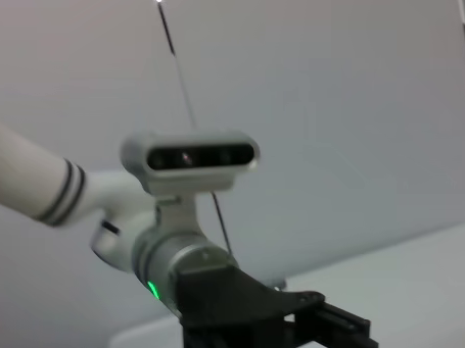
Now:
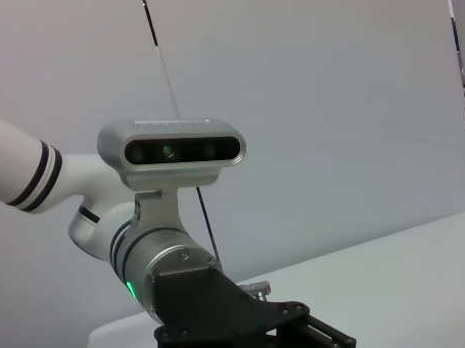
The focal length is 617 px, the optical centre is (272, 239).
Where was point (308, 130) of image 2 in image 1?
[321, 140]
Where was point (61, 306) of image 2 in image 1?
[82, 311]
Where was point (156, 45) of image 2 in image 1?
[173, 55]
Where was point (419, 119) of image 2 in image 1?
[431, 129]
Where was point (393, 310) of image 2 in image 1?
[406, 317]
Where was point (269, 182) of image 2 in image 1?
[283, 190]
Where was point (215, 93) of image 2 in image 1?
[231, 104]
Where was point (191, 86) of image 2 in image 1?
[208, 98]
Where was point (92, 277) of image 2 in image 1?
[112, 283]
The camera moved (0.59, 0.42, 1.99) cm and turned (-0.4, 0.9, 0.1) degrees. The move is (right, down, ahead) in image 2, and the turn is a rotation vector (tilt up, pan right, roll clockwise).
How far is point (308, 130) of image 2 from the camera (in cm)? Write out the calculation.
Match in image 1: (321, 140)
Lens distortion: small
Without the rotation = (321, 140) rotated by (0.4, -0.9, -0.1) degrees = (311, 136)
Disparity in y = 136 − 130 = 6 px, too small to triangulate
Depth ≈ 85.2 cm
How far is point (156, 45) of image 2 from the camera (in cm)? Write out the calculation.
Match in image 1: (173, 55)
Lens distortion: small
Without the rotation = (173, 55) rotated by (0.4, -0.9, -0.1) degrees = (162, 50)
Disparity in x = 162 − 156 = 6 px, too small to triangulate
Depth ≈ 79.7 cm
